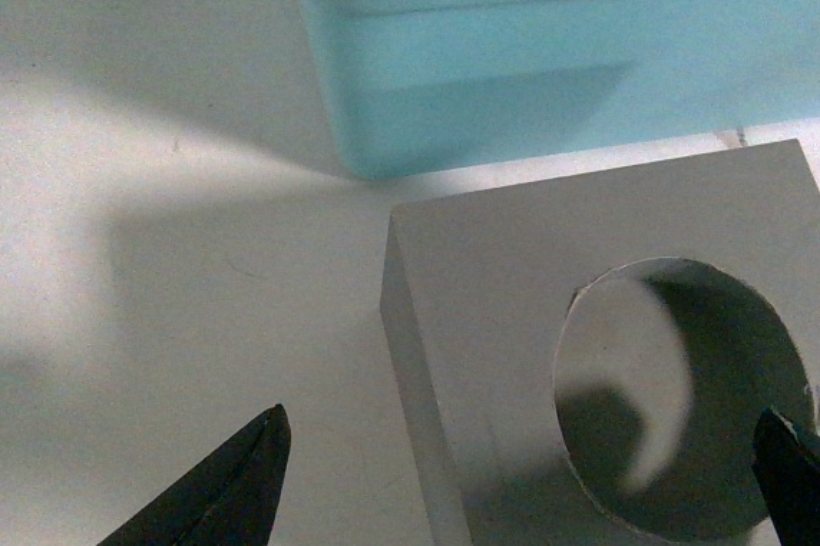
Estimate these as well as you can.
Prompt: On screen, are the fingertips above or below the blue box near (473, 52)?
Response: Below

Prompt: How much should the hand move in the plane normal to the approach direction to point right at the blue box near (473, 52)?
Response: Left: 6 millimeters / up: 53 millimeters

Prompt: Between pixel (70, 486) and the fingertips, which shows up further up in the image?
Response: The fingertips

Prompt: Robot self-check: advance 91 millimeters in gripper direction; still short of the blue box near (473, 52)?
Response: No

